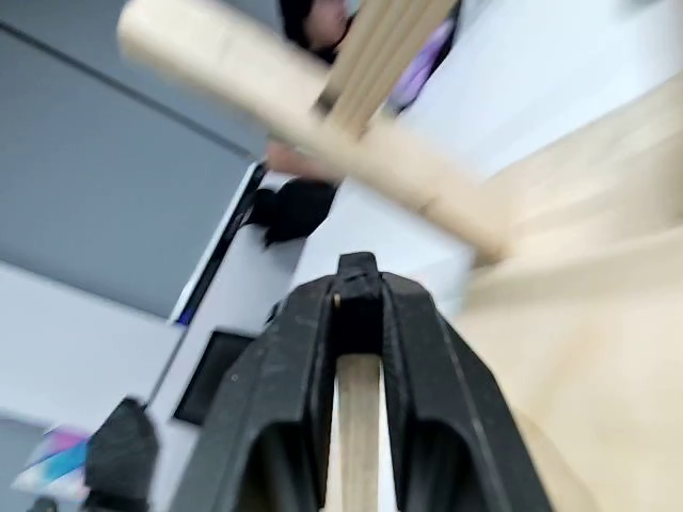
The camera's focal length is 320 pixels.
distant one of pixel (567, 223), pixel (442, 331)	pixel (567, 223)
less depth (pixel (333, 285) vs pixel (345, 166))	pixel (333, 285)
depth reading for pixel (524, 29) (centimeters)	31
